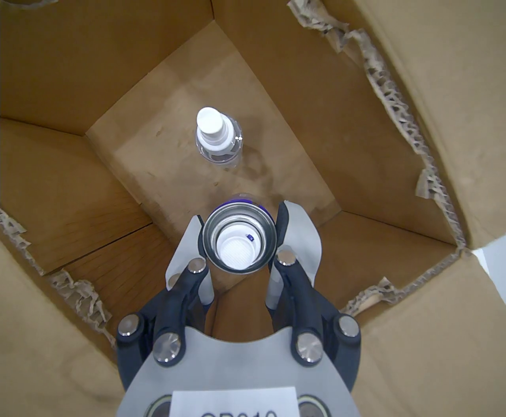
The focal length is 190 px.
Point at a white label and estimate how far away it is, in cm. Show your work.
Position in the image: (269, 401)
Endpoints: (171, 401), (297, 401)
Size in pixels = 297 - 171 = 126 px
True size ≈ 3.1 cm
Distance from the camera = focal length × true size / size in pixels = 190 × 3.1 / 126 = 4.7 cm
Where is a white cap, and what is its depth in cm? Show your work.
Position in the image: (238, 243)
Endpoints: (222, 261), (255, 229)
Size in pixels = √((255 - 222)² + (261 - 229)²) = 46 px
True size ≈ 2.3 cm
Distance from the camera = focal length × true size / size in pixels = 190 × 2.3 / 46 = 9.5 cm
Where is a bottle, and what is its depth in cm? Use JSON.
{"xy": [218, 135], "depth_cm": 11.5}
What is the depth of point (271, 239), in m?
0.10
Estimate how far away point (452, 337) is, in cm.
11.2
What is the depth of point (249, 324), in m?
0.19
